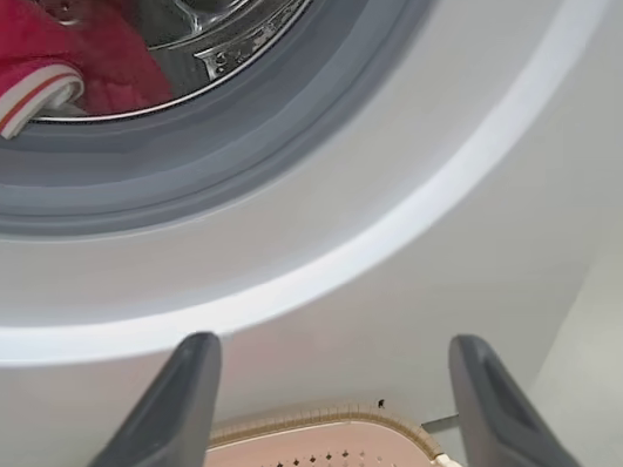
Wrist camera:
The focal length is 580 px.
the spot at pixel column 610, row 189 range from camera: 326 mm.
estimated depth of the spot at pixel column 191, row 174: 269 mm.
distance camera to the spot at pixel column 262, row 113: 266 mm.
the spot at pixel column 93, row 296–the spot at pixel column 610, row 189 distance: 296 mm.
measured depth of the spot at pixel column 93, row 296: 302 mm.
